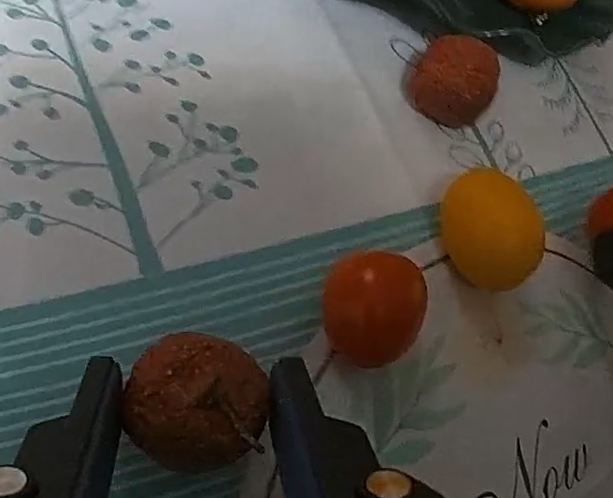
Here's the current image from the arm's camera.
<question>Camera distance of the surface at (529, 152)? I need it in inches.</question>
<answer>~8.4 in</answer>
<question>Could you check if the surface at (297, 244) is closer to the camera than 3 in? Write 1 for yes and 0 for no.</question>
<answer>0</answer>
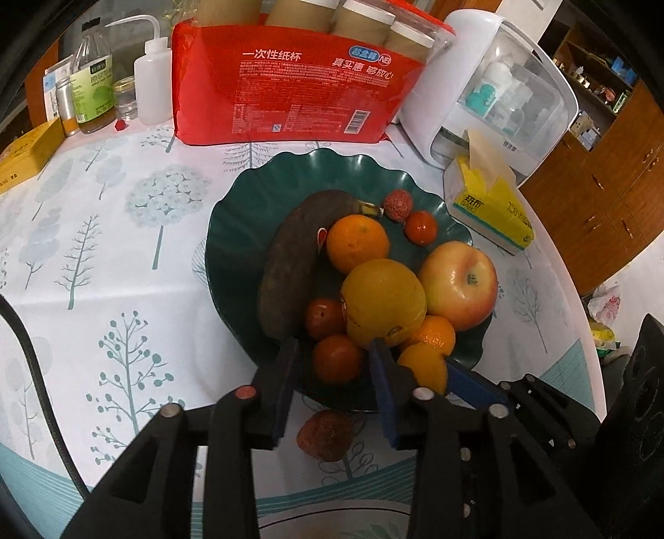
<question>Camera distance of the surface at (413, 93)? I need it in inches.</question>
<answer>~12.2 in</answer>
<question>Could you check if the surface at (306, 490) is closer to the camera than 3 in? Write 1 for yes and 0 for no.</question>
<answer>0</answer>
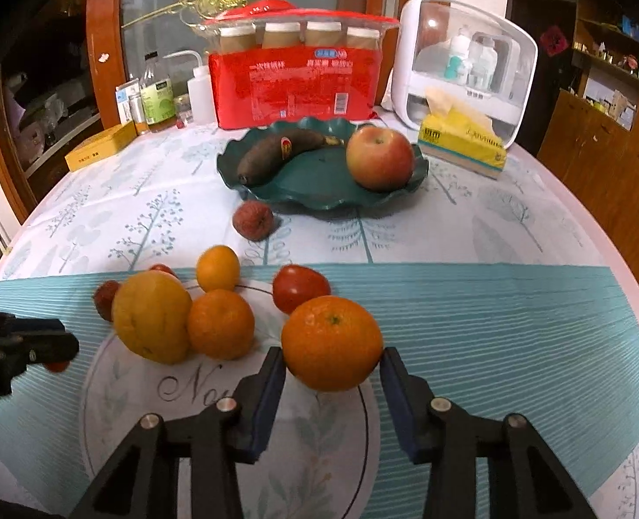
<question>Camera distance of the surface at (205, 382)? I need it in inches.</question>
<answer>~5.4 in</answer>
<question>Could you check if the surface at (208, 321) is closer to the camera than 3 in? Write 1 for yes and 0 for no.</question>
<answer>0</answer>
